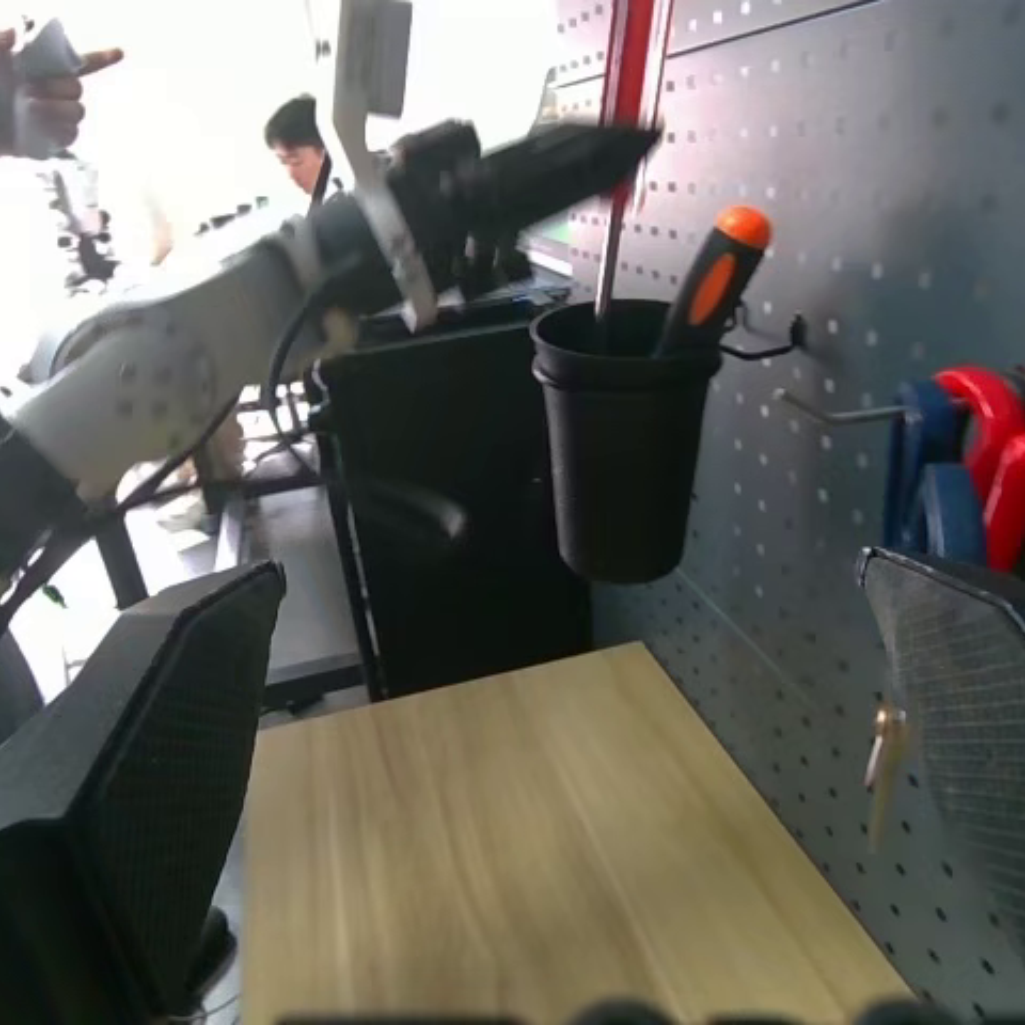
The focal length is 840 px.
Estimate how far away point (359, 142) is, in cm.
29.0
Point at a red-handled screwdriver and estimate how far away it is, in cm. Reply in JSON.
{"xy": [724, 267], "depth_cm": 32.2}
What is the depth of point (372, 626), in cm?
83.0
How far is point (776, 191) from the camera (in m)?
0.36
